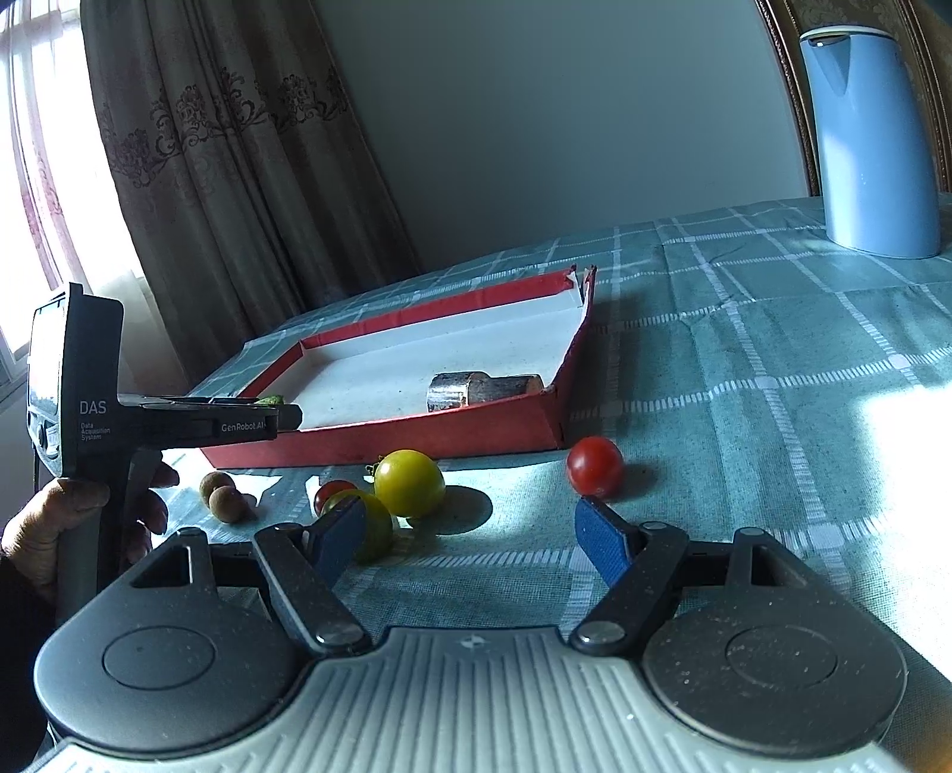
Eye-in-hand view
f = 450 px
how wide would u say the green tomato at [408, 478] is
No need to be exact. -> Approx. 31 mm
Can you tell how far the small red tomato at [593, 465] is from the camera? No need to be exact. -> Approx. 178 mm
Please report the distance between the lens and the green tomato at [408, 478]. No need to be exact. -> Approx. 201 mm
